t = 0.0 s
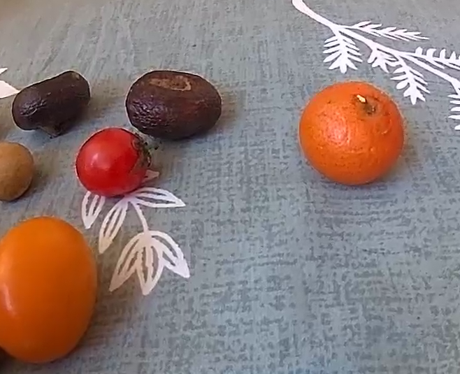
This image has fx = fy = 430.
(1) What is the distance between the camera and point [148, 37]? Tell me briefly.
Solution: Around 26.6 cm.
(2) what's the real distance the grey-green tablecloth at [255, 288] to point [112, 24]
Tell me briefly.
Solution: I'd say 23.7 cm.
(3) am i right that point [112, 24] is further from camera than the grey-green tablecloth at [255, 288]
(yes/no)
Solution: yes
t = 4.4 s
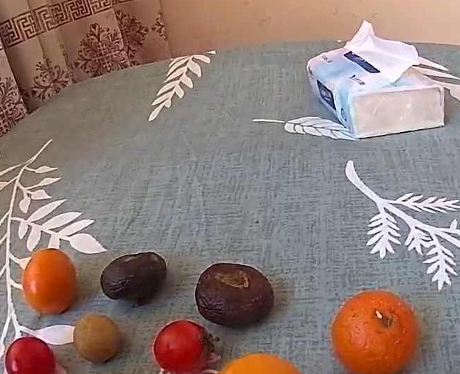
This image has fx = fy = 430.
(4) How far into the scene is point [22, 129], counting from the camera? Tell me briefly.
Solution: Maybe 57.4 cm.
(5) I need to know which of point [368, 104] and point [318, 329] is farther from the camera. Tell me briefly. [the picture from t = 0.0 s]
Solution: It's point [368, 104].
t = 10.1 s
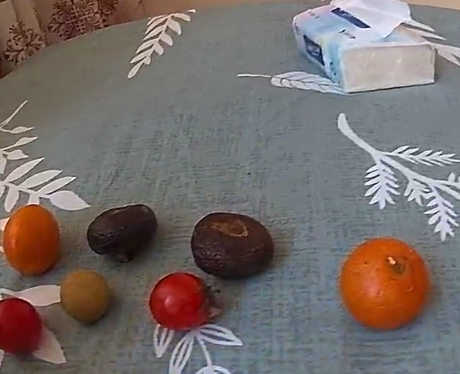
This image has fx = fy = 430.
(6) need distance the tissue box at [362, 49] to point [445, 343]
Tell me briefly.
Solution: Estimated: 25.3 cm.
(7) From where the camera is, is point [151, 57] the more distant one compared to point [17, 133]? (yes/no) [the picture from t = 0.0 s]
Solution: yes
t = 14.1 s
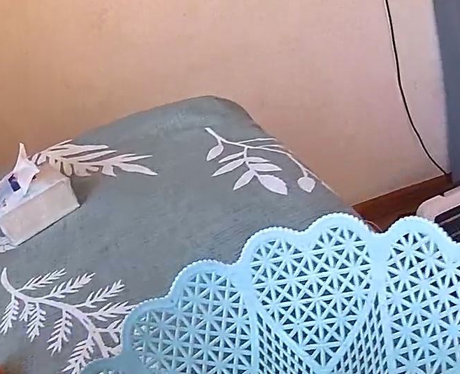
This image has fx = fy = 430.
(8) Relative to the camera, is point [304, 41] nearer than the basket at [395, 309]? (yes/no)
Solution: no
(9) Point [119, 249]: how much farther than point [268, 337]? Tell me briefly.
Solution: Approximately 16.1 cm.
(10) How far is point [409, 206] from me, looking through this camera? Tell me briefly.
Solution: Looks like 157.1 cm.
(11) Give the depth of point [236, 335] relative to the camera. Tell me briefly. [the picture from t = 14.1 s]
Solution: That's 22.1 cm.
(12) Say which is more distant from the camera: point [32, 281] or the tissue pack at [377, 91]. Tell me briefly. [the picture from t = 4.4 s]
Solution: It would be the tissue pack at [377, 91].
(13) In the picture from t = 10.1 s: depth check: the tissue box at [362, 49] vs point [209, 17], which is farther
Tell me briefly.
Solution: Point [209, 17] is further away.
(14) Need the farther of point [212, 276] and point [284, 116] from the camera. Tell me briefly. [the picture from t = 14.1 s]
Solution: It's point [284, 116].
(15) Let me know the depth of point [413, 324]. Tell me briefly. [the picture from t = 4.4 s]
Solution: The depth is 16.7 cm.
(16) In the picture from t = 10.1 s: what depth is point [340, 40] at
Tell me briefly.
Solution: The camera is 34.3 cm from point [340, 40].
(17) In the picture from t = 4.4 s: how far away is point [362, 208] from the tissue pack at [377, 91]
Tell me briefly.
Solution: Roughly 12.1 cm.
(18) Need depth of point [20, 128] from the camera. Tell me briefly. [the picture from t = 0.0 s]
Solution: It's 19.6 cm away.
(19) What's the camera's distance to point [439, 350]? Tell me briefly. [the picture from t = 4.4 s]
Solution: Somewhere near 17.7 cm.
